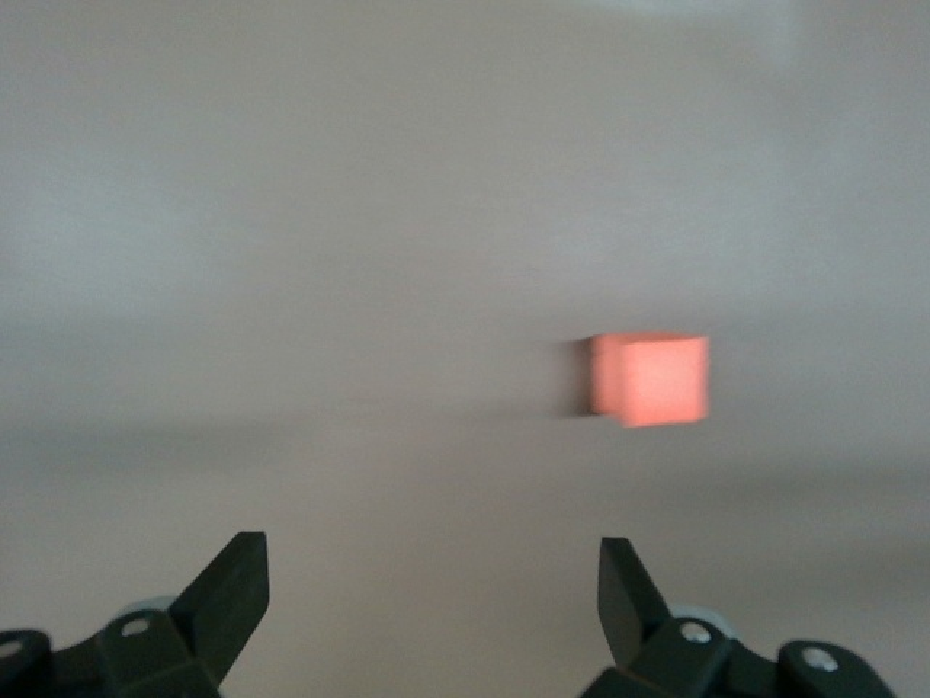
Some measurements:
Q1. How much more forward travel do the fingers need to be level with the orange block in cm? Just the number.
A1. 25

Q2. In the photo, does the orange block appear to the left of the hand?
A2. No

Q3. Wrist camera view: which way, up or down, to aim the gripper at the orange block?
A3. up

